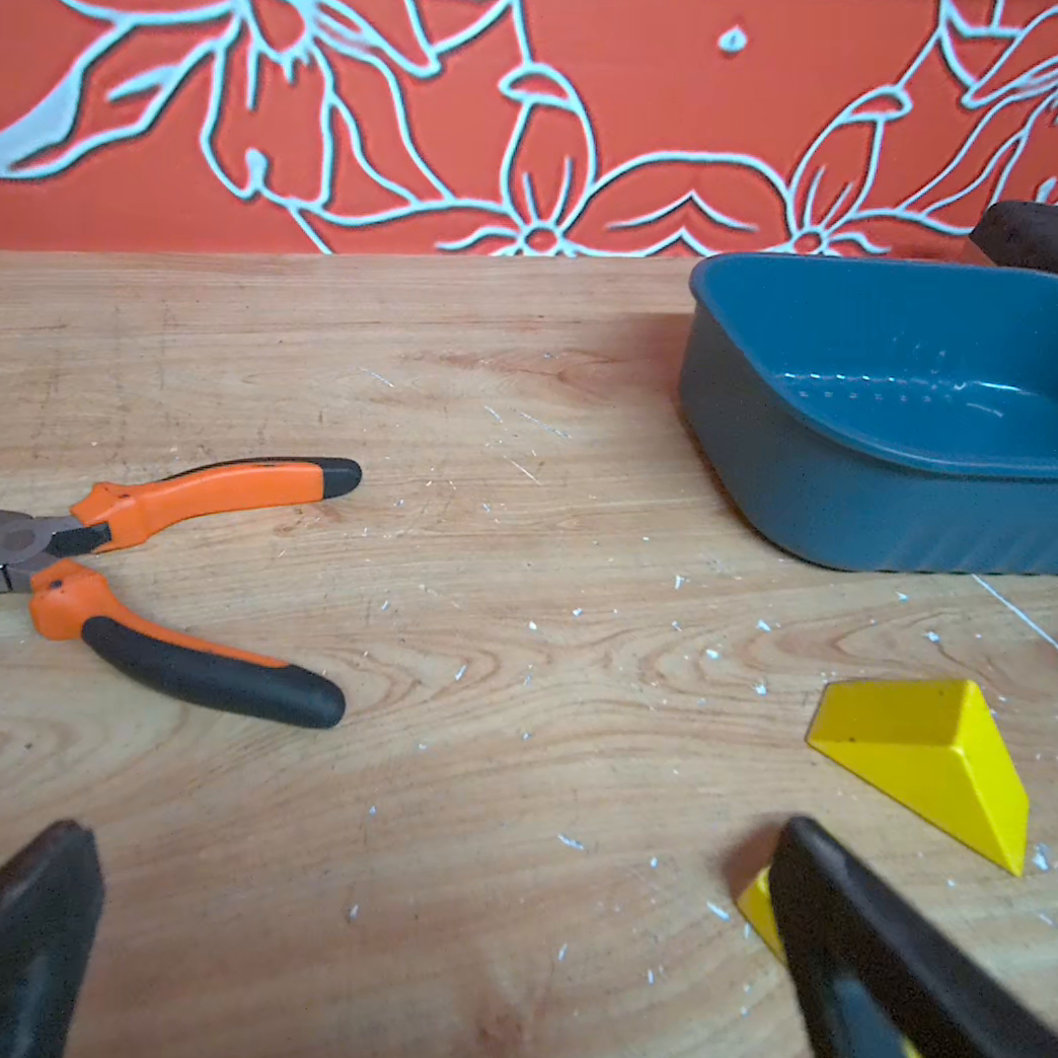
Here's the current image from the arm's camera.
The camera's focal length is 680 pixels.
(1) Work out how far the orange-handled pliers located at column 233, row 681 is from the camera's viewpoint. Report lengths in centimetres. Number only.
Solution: 19.7
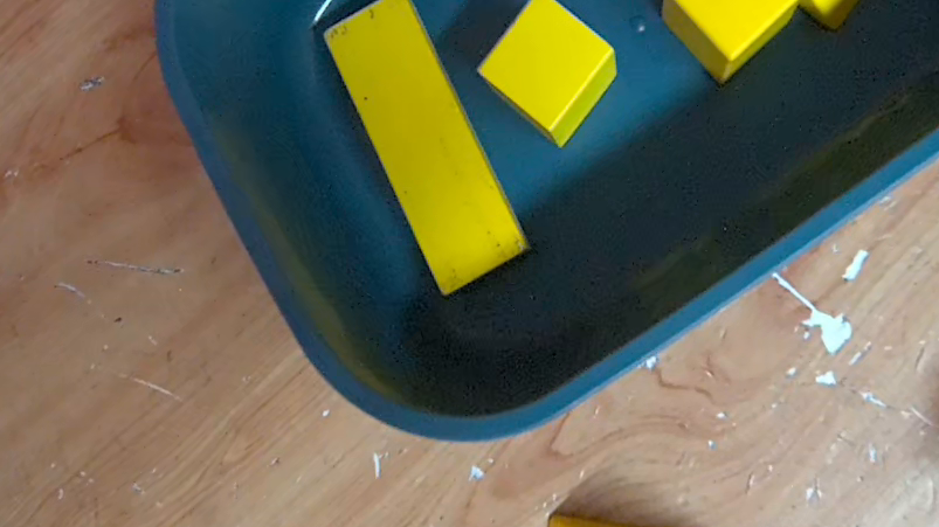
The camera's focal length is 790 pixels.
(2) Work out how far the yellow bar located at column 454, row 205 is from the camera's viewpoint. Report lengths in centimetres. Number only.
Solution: 24.4
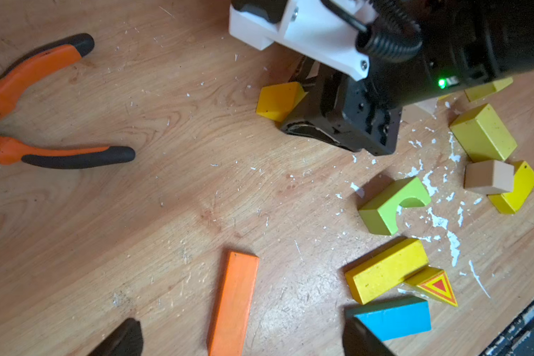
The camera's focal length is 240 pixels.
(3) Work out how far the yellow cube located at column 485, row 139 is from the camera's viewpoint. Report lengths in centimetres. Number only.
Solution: 26.8
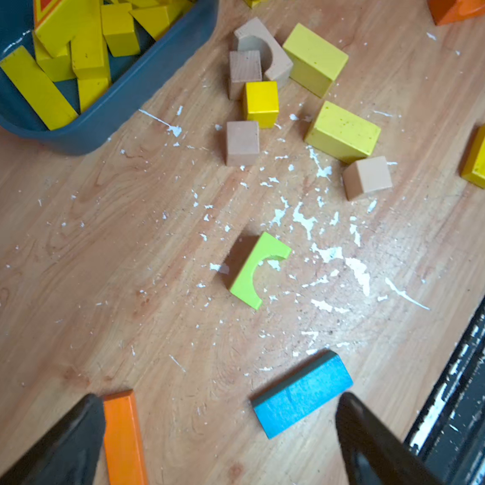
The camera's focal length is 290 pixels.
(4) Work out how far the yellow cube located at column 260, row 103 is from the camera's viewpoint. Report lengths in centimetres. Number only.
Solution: 26.7
